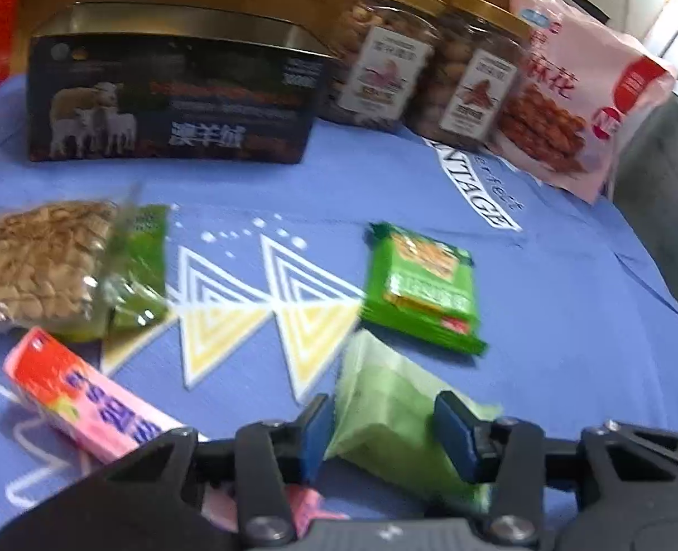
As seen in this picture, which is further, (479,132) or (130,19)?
(479,132)

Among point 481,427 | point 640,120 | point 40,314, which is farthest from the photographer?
point 640,120

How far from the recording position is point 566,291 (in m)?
0.299

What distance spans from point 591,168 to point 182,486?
21.58 inches

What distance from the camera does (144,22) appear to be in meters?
0.253

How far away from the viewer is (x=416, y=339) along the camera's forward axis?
214 millimetres

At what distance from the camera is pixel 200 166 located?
0.262 metres

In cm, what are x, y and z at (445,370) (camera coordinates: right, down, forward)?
(5.4, 4.9, 20.5)

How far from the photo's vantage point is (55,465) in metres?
0.111

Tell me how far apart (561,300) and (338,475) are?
230mm

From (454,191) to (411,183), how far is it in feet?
0.158

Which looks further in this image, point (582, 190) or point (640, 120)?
point (640, 120)

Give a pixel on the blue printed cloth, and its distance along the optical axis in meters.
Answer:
[575,314], 0.281 meters

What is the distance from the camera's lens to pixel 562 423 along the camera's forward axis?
0.203m

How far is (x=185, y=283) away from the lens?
0.188 m

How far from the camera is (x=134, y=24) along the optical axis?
0.248m

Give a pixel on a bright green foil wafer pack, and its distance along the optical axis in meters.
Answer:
(424, 286), 0.219 meters

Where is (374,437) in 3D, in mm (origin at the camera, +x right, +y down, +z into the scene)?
(12, 56, 135)

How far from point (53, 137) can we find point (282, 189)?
0.529ft
